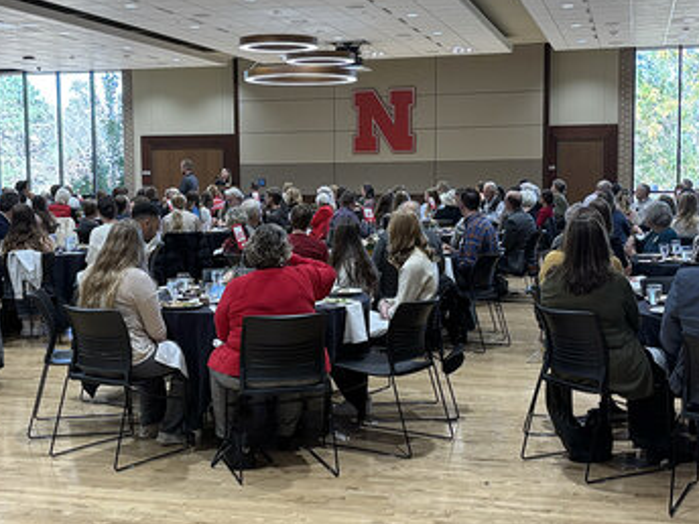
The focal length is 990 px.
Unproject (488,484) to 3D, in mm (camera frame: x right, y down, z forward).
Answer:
(719, 1156, 5199)

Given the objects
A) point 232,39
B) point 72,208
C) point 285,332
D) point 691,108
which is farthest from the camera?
point 691,108

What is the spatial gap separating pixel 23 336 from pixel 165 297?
421 cm

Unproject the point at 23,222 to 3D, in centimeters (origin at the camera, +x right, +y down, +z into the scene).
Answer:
(-294, -36, 877)

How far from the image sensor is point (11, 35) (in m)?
16.7

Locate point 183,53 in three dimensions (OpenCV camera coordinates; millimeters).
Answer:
(-3401, -4268, 20097)

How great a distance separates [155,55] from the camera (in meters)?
20.3

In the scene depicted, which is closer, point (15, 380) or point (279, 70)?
point (15, 380)

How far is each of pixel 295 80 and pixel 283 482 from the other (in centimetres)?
1505

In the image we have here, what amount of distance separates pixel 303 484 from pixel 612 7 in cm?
1167

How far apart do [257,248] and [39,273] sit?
4345mm

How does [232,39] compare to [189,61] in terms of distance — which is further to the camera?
[189,61]

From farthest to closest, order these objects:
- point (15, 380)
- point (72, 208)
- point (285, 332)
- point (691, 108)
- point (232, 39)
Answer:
point (691, 108) → point (232, 39) → point (72, 208) → point (15, 380) → point (285, 332)

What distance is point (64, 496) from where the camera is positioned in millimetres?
4996

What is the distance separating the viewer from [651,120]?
21.8 metres

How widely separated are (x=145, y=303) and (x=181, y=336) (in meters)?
0.34

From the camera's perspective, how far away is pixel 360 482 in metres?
5.24

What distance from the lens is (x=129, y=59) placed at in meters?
20.9

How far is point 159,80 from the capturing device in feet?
79.2

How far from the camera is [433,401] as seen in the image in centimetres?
698

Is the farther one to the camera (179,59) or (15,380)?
(179,59)

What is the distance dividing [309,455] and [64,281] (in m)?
4.44

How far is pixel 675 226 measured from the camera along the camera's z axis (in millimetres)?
9664
